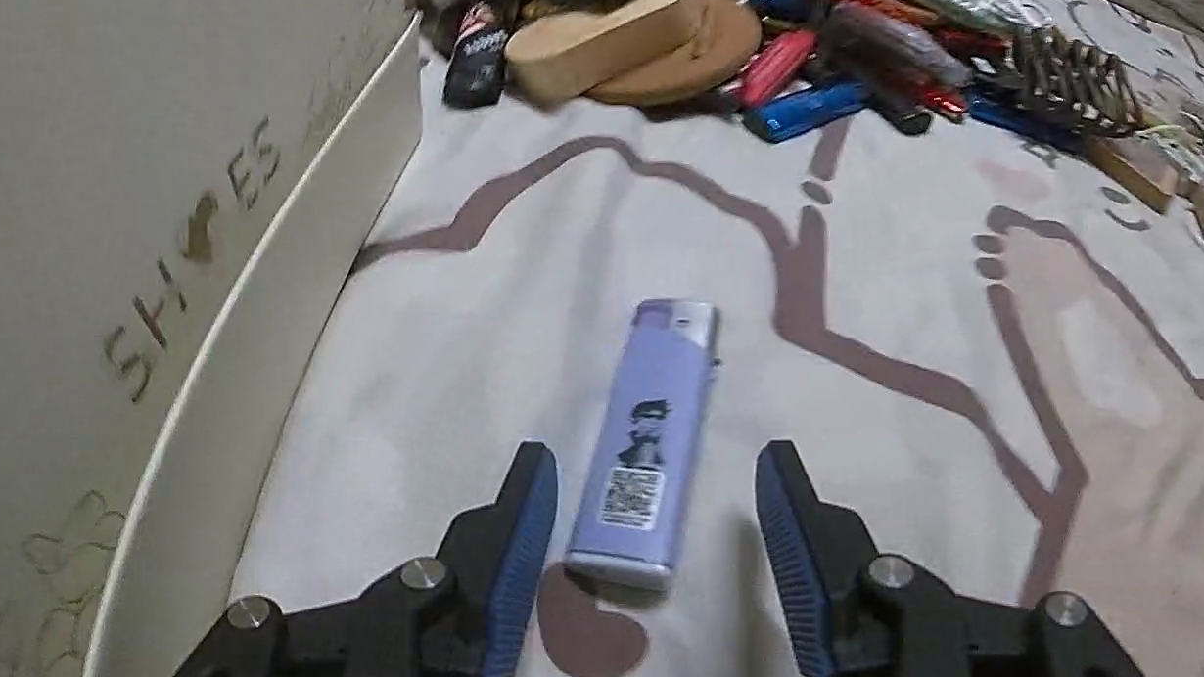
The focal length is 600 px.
What is the Euclidean distance between the bed sheet at (999,419) and the purple lighter at (644,442) in cm? 11.2
Give your best guess for how wide the purple lighter at (644,442) is. Use cm. 2.2
